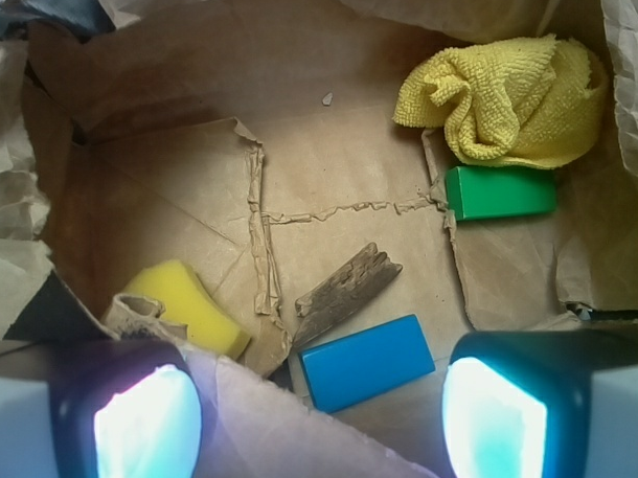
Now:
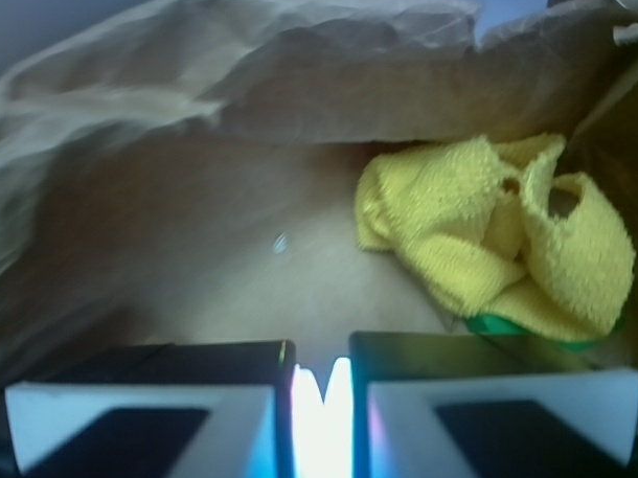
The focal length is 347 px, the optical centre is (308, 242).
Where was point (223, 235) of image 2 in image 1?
[292, 80]
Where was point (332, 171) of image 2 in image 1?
[378, 59]
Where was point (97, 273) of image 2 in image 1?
[203, 73]
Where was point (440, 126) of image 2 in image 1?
[460, 22]
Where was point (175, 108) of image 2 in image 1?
out of view
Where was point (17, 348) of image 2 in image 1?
[128, 108]
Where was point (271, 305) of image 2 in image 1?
[313, 138]
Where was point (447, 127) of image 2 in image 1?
[464, 24]
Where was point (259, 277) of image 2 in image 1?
[309, 118]
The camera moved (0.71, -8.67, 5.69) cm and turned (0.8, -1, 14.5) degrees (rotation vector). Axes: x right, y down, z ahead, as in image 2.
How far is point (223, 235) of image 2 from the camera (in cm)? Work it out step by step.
Same point in image 1: (292, 80)
Lens distortion: small
With the camera's turn undone = (292, 80) rotated by (-0.8, 1, -14.5) degrees = (259, 94)
Shift in y = 94 − 235 = -141 px
Pixels from centre = 94 − 242 = -148 px
Depth = (focal length × move down − pixels from centre × move ahead) ÷ shift = (347 × (-8.67) − (-148) × 5.69) ÷ (-141) = (-3008.49 − (-842.12)) ÷ (-141) = -2166.37 ÷ (-141) = 15.4 cm
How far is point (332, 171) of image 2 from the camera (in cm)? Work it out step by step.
Same point in image 1: (378, 59)
Lens distortion: small
With the camera's turn undone = (378, 59) rotated by (-0.8, 1, -14.5) degrees = (336, 52)
Shift in y = 52 − 171 = -119 px
Pixels from centre = 52 − 242 = -190 px
Depth = (focal length × move down − pixels from centre × move ahead) ÷ shift = (347 × (-8.67) − (-190) × 5.69) ÷ (-119) = (-3008.49 − (-1081.1)) ÷ (-119) = -1927.39 ÷ (-119) = 16.2 cm
